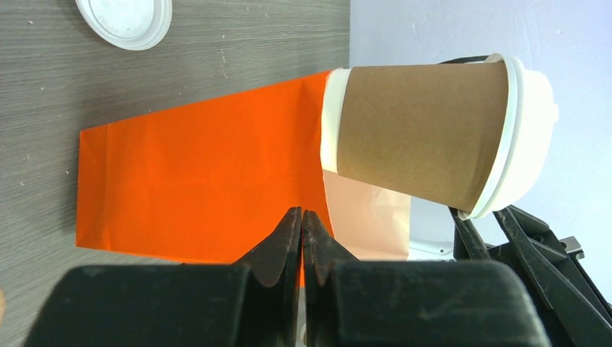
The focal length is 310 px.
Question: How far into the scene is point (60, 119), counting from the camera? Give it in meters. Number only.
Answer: 0.287

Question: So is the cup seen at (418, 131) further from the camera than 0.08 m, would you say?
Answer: yep

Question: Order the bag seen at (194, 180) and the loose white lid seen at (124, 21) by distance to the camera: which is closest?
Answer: bag

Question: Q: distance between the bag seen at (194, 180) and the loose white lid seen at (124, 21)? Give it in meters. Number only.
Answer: 0.211

